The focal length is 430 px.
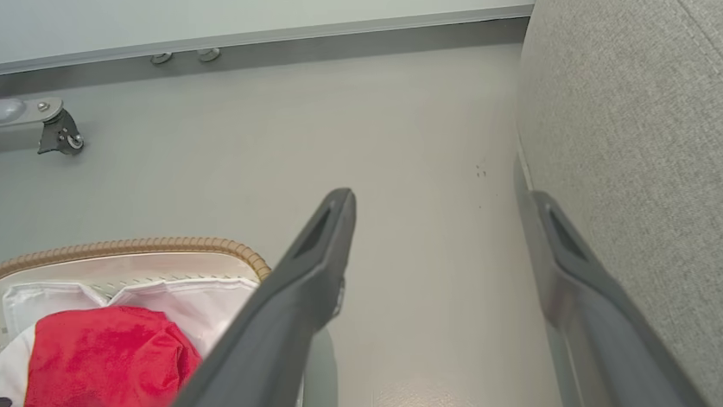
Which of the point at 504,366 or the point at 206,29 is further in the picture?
the point at 206,29

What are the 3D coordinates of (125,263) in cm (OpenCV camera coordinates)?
(-20.2, 5.1, 40.2)

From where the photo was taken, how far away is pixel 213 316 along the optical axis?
1.428 feet

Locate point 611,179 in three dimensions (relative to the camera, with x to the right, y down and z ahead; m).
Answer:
(0.131, -0.012, 0.206)

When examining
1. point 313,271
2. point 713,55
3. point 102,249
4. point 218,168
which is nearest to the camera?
point 313,271

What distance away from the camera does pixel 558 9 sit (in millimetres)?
274

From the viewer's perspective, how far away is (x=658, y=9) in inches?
7.44

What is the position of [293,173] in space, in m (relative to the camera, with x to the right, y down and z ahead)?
(-0.090, -0.041, 0.589)

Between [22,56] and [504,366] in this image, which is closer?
[504,366]

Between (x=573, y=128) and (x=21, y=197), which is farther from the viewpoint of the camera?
(x=21, y=197)

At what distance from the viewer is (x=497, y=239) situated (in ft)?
1.57

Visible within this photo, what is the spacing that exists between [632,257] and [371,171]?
39.9cm

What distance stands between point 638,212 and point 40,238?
696 millimetres

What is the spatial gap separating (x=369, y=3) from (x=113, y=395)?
21.23 inches

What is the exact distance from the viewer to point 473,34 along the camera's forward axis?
2.231 feet

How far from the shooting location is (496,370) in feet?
1.34

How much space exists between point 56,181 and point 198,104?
0.728 feet

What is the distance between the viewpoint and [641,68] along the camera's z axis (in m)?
0.19

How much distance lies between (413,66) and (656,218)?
540mm

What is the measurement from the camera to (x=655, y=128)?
0.588ft

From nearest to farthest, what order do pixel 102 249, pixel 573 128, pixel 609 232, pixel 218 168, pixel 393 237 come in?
pixel 609 232 < pixel 573 128 < pixel 102 249 < pixel 393 237 < pixel 218 168

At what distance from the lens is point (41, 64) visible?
0.72 meters

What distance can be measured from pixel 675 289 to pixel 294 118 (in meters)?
0.56
